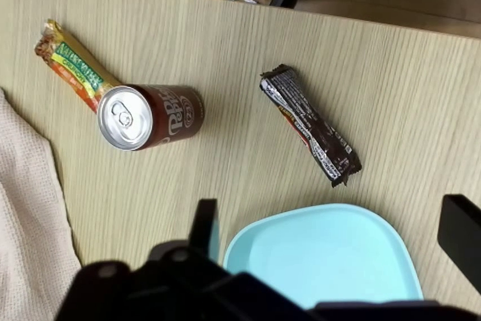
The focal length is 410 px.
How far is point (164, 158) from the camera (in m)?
0.457
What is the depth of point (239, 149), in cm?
42.9
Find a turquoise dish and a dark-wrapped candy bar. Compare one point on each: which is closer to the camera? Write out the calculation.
Turquoise dish: at (338, 256), depth ≈ 41.7 cm
Dark-wrapped candy bar: at (311, 126), depth ≈ 36.9 cm
Compare the depths: 36.9 < 41.7
Closer: dark-wrapped candy bar
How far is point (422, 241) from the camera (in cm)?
39.0
